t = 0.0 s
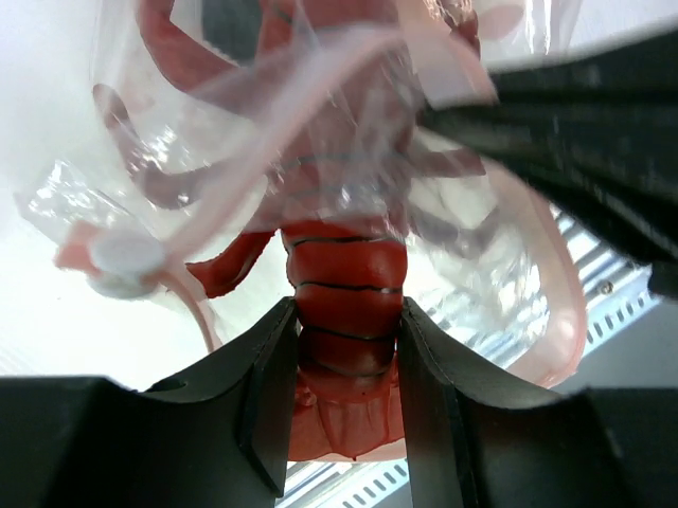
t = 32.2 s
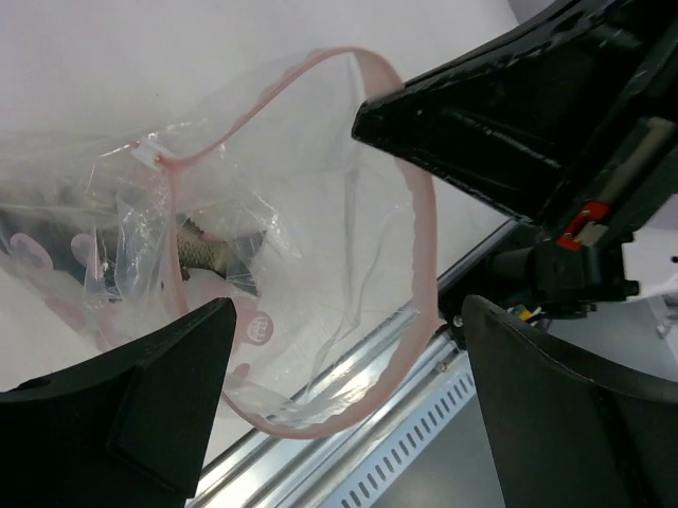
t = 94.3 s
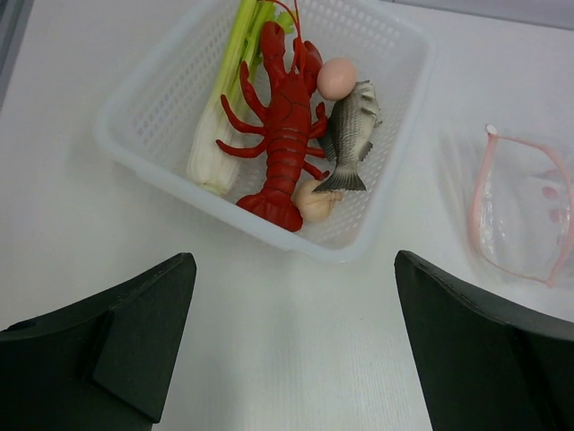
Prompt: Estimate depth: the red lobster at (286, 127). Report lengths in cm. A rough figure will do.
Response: 37 cm

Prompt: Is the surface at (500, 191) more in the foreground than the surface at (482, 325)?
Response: no

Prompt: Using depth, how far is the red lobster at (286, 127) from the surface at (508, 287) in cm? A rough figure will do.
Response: 34 cm

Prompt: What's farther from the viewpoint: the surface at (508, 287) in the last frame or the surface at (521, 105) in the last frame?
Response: the surface at (521, 105) in the last frame

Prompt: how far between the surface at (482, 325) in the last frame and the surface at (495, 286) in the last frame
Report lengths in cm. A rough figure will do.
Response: 42 cm

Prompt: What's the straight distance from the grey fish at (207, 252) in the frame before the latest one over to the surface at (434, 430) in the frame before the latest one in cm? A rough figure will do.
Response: 29 cm

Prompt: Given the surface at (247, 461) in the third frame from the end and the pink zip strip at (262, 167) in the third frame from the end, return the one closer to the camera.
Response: the surface at (247, 461) in the third frame from the end

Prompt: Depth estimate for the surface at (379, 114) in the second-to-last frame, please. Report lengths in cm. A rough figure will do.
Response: 16 cm

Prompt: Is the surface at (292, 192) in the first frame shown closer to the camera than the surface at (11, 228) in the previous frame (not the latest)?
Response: yes

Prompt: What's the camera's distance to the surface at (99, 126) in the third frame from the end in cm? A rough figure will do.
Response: 22 cm

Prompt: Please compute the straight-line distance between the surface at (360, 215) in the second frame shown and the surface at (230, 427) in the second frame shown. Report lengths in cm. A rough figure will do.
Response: 23 cm

